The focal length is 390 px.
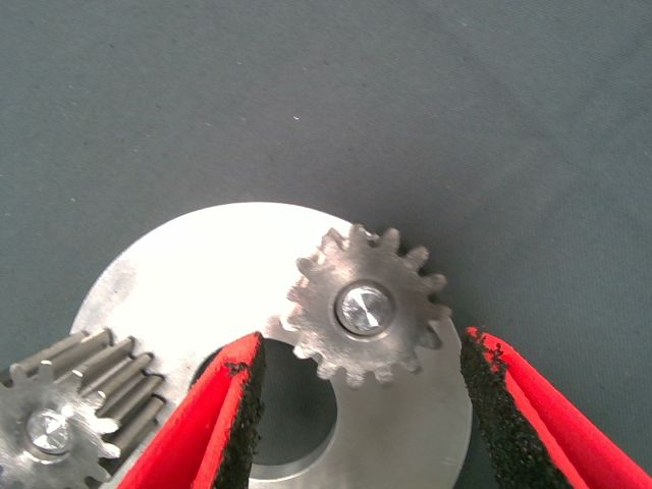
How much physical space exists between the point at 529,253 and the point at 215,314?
0.342 feet

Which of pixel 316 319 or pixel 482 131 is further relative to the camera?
pixel 482 131

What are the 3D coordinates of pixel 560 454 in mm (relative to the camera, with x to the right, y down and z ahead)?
(35, 34, 60)

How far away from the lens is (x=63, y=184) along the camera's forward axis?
0.131 metres

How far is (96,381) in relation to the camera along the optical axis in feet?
0.358

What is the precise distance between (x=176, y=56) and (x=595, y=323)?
164 millimetres

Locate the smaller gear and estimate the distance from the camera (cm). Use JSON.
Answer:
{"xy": [367, 307], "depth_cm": 9.3}

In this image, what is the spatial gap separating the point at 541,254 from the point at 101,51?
0.159 meters

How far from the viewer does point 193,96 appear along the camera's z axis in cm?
12.7

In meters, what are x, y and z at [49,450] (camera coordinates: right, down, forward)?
(-0.078, 0.058, 0.107)

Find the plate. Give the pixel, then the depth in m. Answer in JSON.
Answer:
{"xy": [183, 274], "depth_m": 0.125}

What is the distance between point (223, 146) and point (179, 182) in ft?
0.063

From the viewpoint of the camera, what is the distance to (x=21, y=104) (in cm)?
13.0

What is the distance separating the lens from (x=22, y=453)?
10.6cm

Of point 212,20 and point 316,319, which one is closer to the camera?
point 316,319

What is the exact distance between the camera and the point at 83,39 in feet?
0.415

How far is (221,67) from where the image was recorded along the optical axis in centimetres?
12.6

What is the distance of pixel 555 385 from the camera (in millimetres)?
132
